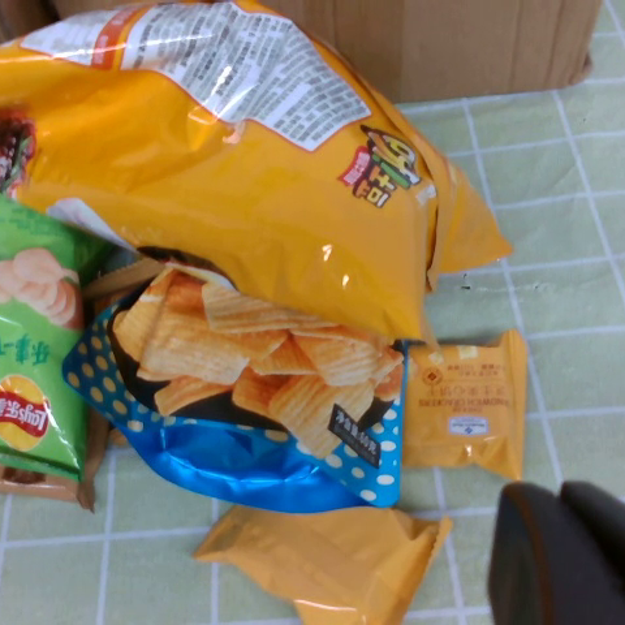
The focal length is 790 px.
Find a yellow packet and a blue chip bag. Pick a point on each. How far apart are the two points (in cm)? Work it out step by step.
Yellow packet: at (465, 389), depth ≈ 32.2 cm
Blue chip bag: at (216, 448), depth ≈ 30.3 cm
Gap in the image plane ≈ 10.3 cm
Depth gap = 32.2 − 30.3 = 1.9 cm
Straight-line distance = √(gap in the image plane² + depth gap²) = √(10.3² + 1.9²) = 10.5 cm
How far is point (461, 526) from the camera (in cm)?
31.9
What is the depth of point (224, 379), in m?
0.286
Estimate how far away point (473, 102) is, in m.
0.445
